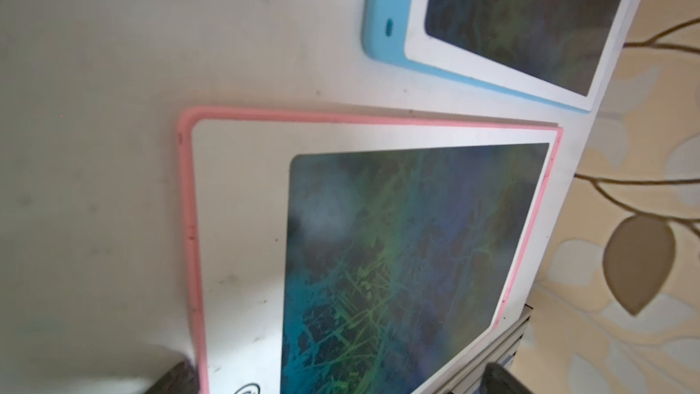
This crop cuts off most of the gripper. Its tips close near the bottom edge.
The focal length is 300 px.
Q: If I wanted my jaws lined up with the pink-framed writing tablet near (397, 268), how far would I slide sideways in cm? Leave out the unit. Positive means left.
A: -3.0
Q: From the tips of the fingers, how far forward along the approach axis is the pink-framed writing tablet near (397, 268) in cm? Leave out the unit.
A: 5.5
